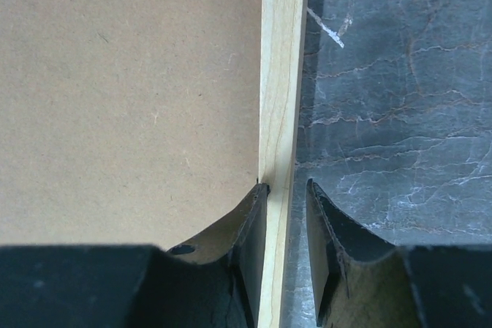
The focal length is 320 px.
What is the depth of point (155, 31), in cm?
13.4
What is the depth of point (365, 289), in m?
0.05
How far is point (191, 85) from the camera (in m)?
0.14
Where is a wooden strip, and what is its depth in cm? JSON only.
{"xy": [281, 105], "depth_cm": 13.6}
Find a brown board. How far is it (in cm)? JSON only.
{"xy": [119, 84], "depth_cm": 14.8}
